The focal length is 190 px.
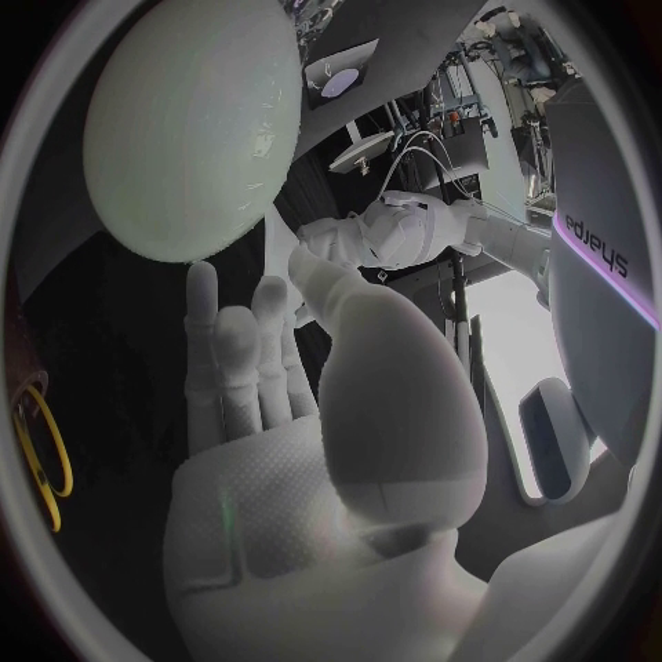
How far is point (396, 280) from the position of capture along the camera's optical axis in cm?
275.2

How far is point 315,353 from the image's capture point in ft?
3.957

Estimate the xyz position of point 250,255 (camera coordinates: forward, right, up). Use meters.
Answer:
(0.822, -0.362, 0.287)

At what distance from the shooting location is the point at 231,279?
0.710 meters

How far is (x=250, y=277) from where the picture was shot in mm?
810

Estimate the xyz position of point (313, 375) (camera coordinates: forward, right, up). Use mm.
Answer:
(1138, -75, -225)

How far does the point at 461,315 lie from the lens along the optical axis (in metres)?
0.559

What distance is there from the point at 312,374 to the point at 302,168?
149.8 cm

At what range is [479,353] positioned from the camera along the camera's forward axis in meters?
0.480

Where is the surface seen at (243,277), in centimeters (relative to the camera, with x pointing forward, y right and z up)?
(77.1, -36.8, 18.9)

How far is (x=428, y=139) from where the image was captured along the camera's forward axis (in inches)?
19.94

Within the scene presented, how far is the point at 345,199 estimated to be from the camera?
2234 millimetres

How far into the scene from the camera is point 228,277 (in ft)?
2.285
